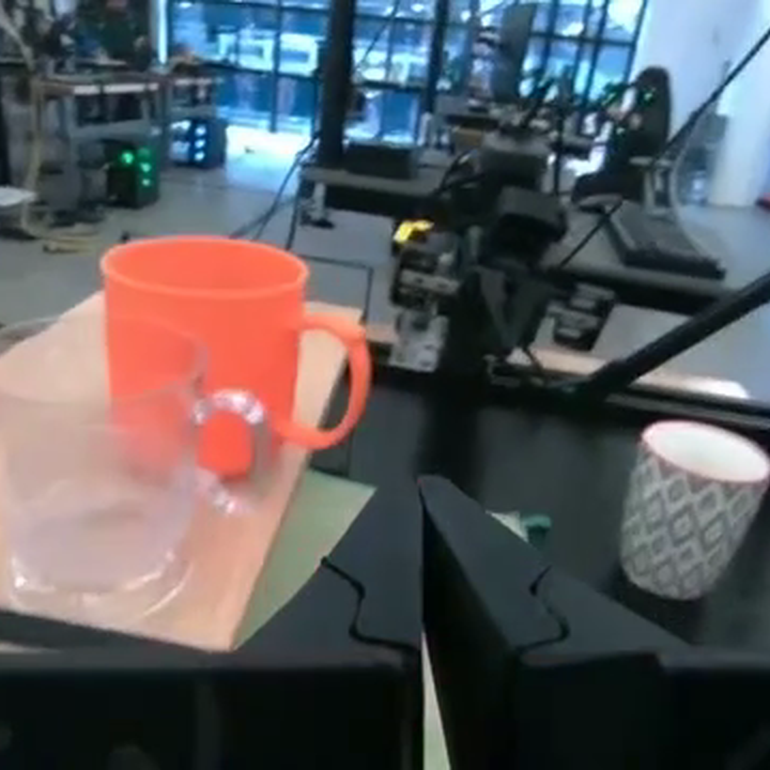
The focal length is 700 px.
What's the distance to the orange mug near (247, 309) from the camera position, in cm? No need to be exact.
Around 27 cm.
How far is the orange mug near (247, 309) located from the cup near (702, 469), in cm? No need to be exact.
Around 33 cm.
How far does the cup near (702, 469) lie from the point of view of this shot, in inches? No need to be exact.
Around 18 in.
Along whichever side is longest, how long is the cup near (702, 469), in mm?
Around 128 mm.
